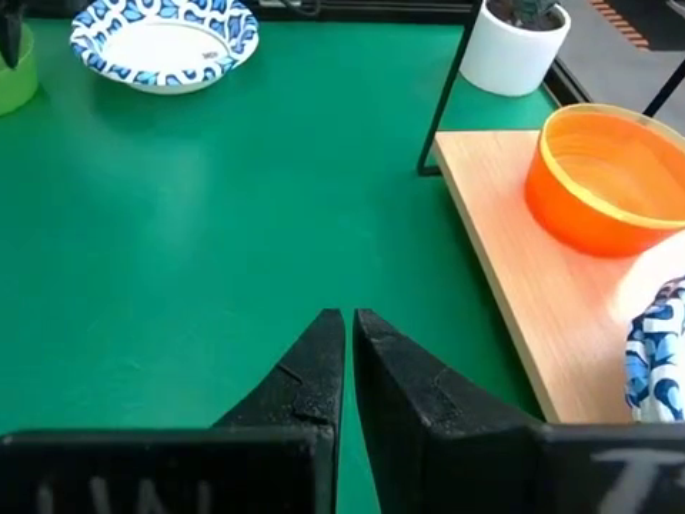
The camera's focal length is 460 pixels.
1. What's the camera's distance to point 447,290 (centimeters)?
35.8 centimetres
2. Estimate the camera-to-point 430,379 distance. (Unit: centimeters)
7.3 centimetres
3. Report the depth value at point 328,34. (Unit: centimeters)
55.8 centimetres
